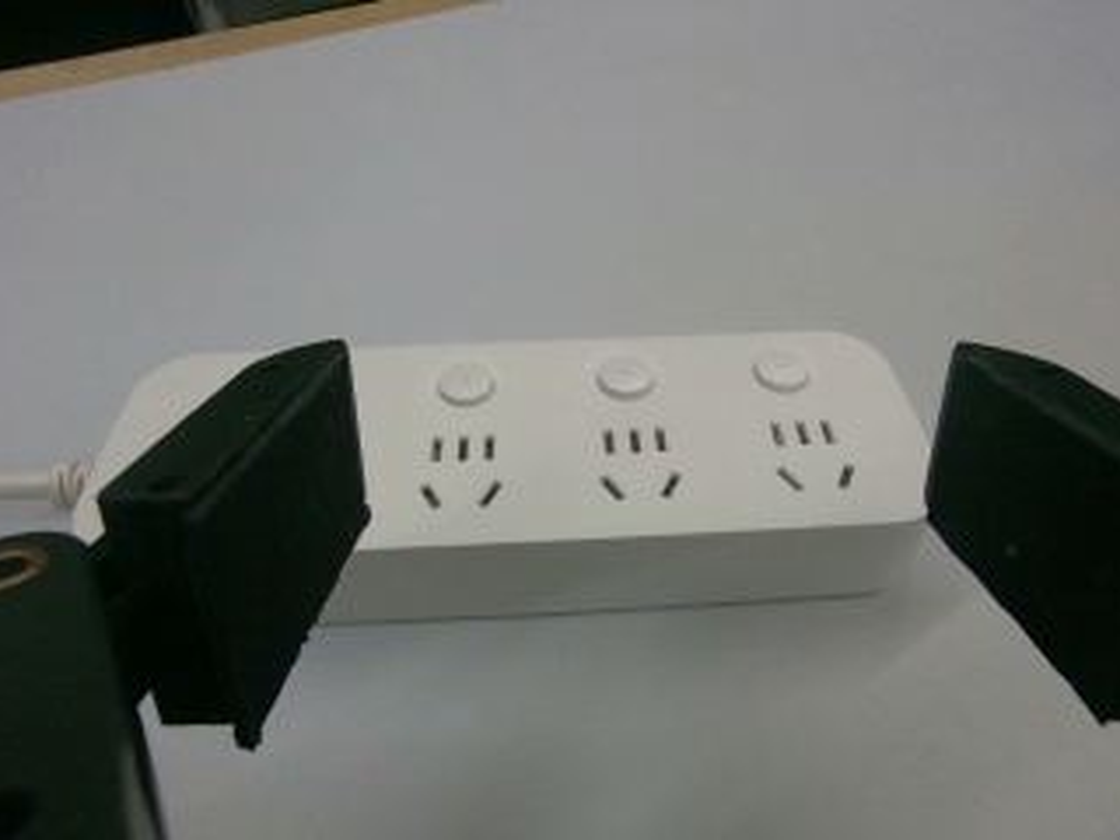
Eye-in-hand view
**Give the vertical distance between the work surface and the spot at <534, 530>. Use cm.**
2.9

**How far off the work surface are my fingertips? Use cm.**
9.5

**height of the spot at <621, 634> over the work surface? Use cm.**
0.0

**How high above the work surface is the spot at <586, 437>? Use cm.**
2.9

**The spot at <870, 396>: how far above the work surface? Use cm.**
3.0

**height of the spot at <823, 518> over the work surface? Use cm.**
2.9

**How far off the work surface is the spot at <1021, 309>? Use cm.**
0.0

